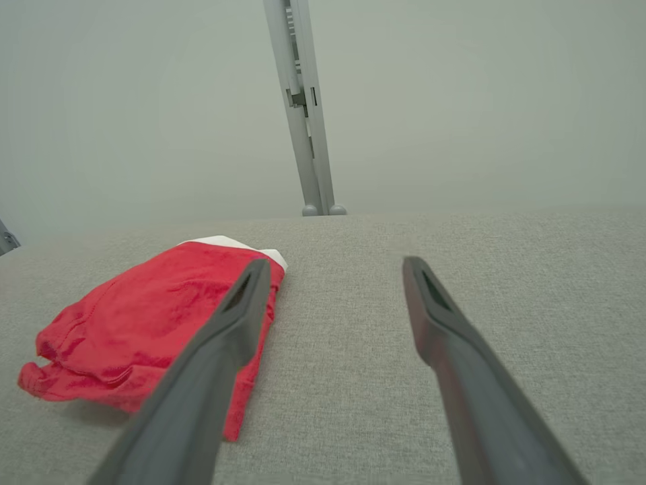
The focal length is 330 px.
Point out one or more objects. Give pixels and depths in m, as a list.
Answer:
- garment (155, 324): 0.258 m

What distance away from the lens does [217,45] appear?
0.66 metres

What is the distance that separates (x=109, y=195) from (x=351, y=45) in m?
0.73

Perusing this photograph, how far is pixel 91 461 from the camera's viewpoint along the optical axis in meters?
0.22

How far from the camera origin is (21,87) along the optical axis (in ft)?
2.52

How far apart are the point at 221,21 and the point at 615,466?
2.619 feet

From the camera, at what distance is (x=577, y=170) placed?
645 mm

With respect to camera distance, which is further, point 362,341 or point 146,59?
point 146,59

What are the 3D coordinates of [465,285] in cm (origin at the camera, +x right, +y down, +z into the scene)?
(13.2, 4.0, 30.6)

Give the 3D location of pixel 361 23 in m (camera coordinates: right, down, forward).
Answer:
(0.068, -0.387, 0.584)

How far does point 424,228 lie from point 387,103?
0.35m

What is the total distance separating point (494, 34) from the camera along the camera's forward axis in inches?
21.84

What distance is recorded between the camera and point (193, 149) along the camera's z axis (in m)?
0.79

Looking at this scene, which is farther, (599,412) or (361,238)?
(361,238)

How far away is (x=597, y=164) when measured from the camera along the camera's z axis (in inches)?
24.87

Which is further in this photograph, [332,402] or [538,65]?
[538,65]

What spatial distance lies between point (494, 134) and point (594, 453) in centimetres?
59.3

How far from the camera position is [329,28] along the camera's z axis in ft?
1.96
